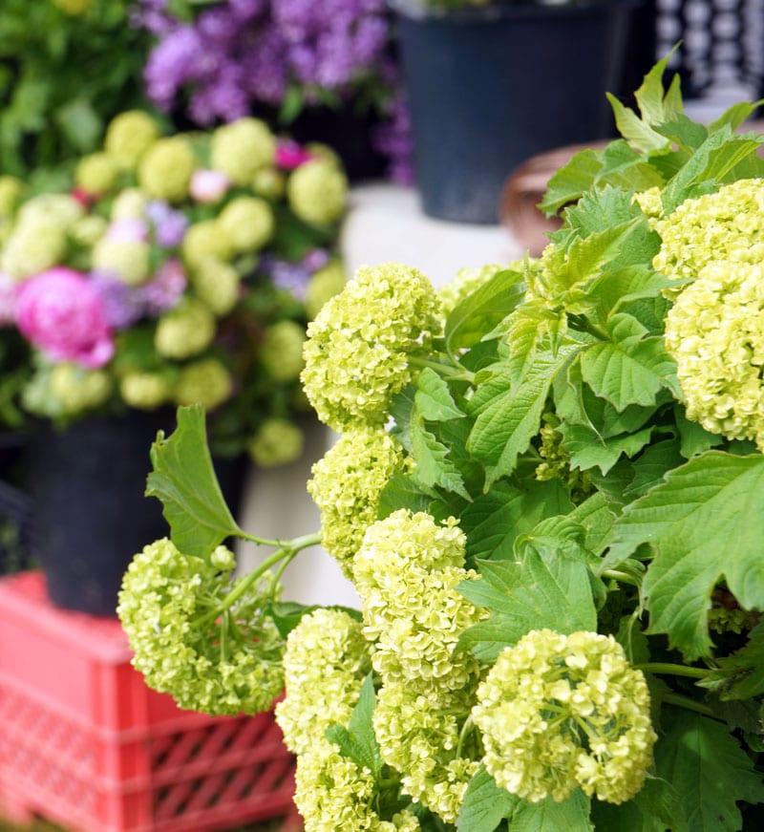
<question>I'd like to know the width of the green stem near (260, 571). (Unit: meters)</question>
<answer>0.004</answer>
<question>How wide must the gripper open to fit around the viburnum bloom near (565, 717)? (Unit: meters)</question>
<answer>0.072</answer>
<question>How wide is the black plastic pot near (98, 504), so I know how far to open the claw? (Unit: meters)</question>
<answer>0.238</answer>
<question>From the camera, how far is the green leaf near (190, 487)? (Unit: meters)</question>
<answer>0.941</answer>
<question>Range to the green stem near (260, 571)? (Unit: meters)</question>
<answer>0.932</answer>
